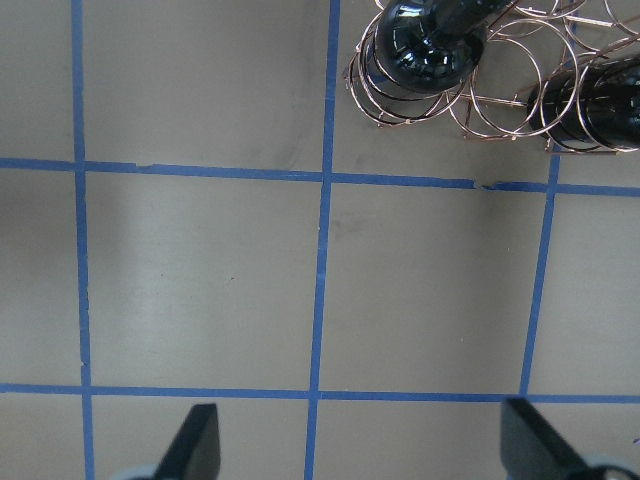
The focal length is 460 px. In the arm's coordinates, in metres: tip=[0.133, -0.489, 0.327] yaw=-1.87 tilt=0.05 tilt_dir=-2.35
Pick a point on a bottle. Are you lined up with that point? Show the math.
Bottle: pixel (427, 40)
Going straight down, the gripper lands at: (320, 259)
Gap right in the image ≈ 0.059 m
Gap up in the image ≈ 0.162 m
Image right, in the arm's axes = (cos(yaw), sin(yaw)) = (cos(-1.87), sin(-1.87)) = (-0.295, -0.956)
Image up, in the arm's axes = (-sin(yaw), cos(yaw)) = (0.956, -0.295)
Move = gap right × image right + gap up × image up = 0.059 × (-0.295, -0.956) + 0.162 × (0.956, -0.295) = (0.137, -0.104) m
New position = tip + move = (0.133, -0.489) + (0.137, -0.104) = (0.270, -0.593) m
Length of the move = √(0.137² + (-0.104)²) = 0.172 m
Lined up (within 0.02 m)? 0.172 ≥ 0.02, so no
